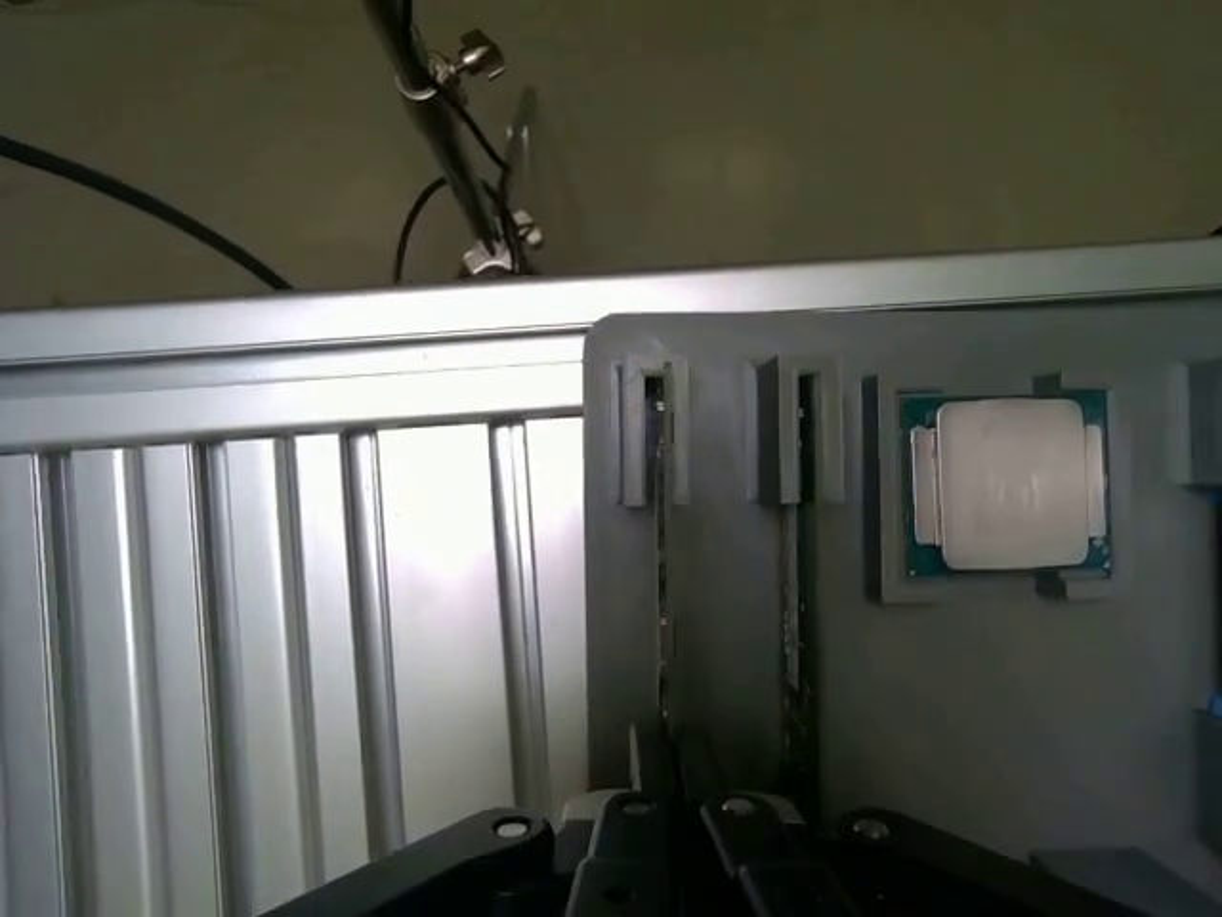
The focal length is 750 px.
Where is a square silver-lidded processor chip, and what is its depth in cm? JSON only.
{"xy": [1007, 484], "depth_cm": 18.3}
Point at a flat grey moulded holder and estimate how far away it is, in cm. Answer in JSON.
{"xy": [993, 726], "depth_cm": 19.5}
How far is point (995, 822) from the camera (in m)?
0.195
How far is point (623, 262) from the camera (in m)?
1.056
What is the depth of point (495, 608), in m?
0.204
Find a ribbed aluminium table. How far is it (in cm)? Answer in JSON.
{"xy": [287, 631], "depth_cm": 20.1}
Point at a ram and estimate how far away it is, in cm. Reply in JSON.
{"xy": [663, 574], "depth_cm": 18.6}
